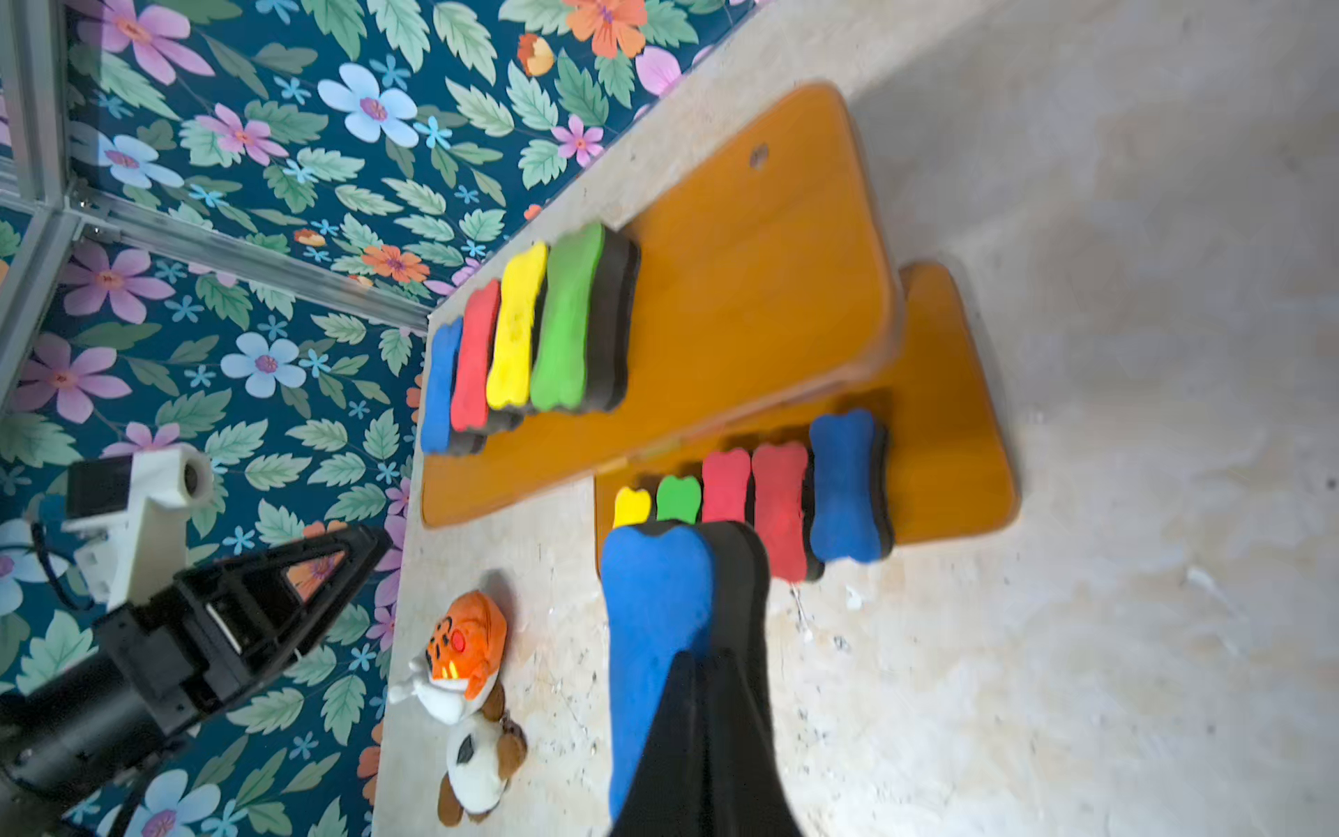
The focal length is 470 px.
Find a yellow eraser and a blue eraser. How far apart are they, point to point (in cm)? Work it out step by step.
Yellow eraser: at (523, 277), depth ≈ 21.4 cm
Blue eraser: at (848, 440), depth ≈ 24.4 cm
Offset across the image ≈ 17.5 cm
Depth offset = 24.4 - 21.4 = 3.0 cm
Straight-line distance = sqrt(offset across the image^2 + depth offset^2) = sqrt(17.5^2 + 3.0^2) = 17.8 cm
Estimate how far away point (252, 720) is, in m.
0.588
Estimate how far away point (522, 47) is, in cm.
45.5
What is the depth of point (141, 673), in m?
0.220
